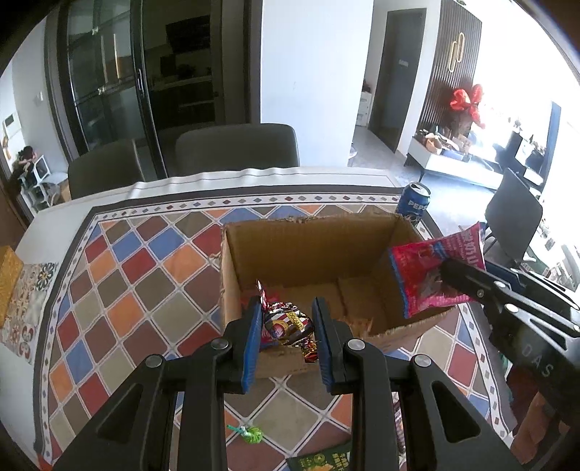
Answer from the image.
distance from camera to the shiny foil-wrapped snack near 286,324? Reply in plain English.
=> Along the camera's viewing axis, the shiny foil-wrapped snack near 286,324 is 11.2 centimetres out.
The open cardboard box near 312,250 is less than 10 centimetres from camera, true?
=> No
Roughly how far is the green lollipop near 250,433 from the shiny foil-wrapped snack near 286,324 in the actual scene? Reply in plain English.
=> From the green lollipop near 250,433 to the shiny foil-wrapped snack near 286,324 it is 20.5 centimetres.
Guess how far the spot at 230,73 is from the lens. Reply in plain English.
=> The spot at 230,73 sits 103.3 centimetres from the camera.
Answer this for the image: the spot at 144,223 closer to the camera than the green lollipop near 250,433?
=> No
Depth check: is the spot at 439,83 in front of the spot at 406,116 from the camera's point of view?
=> Yes
Where along the depth axis is the spot at 345,306, counting from the camera? Reply in plain English.
=> The camera sees the spot at 345,306 at a depth of 33.1 centimetres.
From where this photo was taken, how far away is the spot at 448,191? Reply in plain English.
=> From where the picture was taken, the spot at 448,191 is about 198.7 centimetres away.
